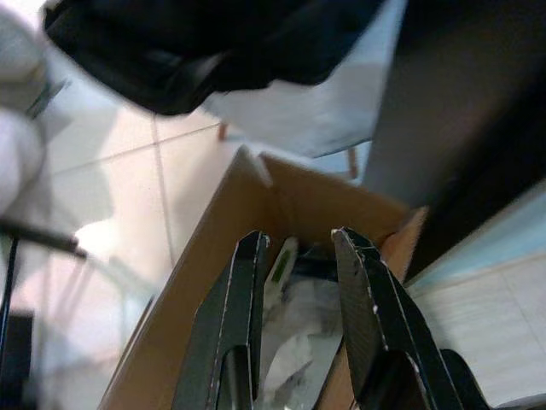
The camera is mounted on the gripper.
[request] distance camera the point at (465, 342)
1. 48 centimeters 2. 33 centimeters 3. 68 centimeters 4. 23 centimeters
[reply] 3. 68 centimeters
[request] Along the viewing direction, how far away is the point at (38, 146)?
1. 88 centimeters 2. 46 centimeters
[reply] 1. 88 centimeters
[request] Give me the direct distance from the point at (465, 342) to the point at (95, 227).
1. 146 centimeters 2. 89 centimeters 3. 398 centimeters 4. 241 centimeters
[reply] 2. 89 centimeters
